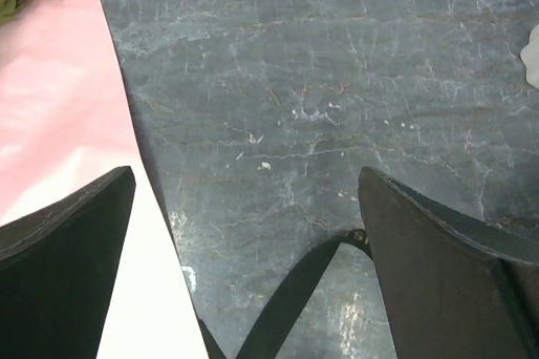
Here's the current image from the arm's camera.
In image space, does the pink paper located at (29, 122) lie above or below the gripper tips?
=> above
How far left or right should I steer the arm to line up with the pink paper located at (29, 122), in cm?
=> 19.9 left
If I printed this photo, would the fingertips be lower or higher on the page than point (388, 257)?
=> higher
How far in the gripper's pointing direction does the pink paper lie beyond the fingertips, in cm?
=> 16.1
